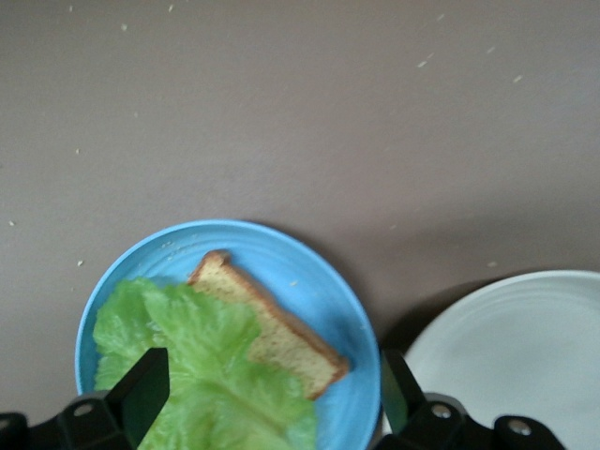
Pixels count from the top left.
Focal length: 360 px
Operator: Give me the side offset to the plate at (307, 286), measured from the fingertips.
Robot: I'd say 1.4 cm right.
Operator: Along the gripper's forward direction, how far do the fingertips have left to the bread?
Robot: 5.8 cm more.
Operator: gap between jaw tips and the lettuce?
Robot: It measures 7.3 cm.
